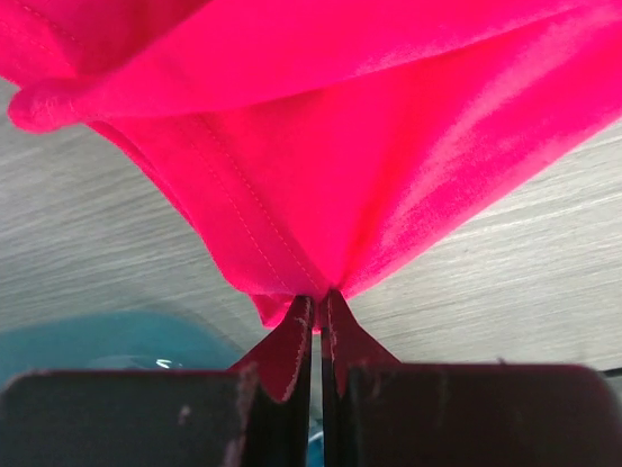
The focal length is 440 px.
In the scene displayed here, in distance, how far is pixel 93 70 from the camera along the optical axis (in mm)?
130

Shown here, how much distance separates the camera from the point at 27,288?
0.236m

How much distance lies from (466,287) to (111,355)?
23.0cm

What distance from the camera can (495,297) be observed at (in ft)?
0.830

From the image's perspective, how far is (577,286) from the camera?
24.5 cm

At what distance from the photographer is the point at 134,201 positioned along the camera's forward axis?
0.189m

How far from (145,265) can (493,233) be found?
0.171m

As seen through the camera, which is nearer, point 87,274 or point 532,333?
point 87,274

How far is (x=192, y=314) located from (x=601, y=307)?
250 mm

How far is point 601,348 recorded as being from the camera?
31.0 cm

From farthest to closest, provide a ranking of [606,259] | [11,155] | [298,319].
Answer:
1. [606,259]
2. [11,155]
3. [298,319]

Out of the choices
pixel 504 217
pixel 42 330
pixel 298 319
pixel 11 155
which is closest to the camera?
pixel 298 319

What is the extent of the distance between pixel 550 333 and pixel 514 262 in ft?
0.327

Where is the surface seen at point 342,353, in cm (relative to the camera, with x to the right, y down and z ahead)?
(0.6, 2.4, 8.8)

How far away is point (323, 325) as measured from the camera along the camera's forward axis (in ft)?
0.350

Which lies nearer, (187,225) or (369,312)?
(187,225)

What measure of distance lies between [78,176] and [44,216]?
3.3 centimetres

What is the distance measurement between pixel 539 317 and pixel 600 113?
0.168 metres

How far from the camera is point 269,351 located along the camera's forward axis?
0.090 meters

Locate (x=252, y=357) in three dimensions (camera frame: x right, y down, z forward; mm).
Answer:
(-12, 25, 88)

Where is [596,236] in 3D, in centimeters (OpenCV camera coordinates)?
(14.2, 0.2, 21.2)

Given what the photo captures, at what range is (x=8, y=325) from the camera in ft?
0.869

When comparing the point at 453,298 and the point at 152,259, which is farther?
the point at 453,298
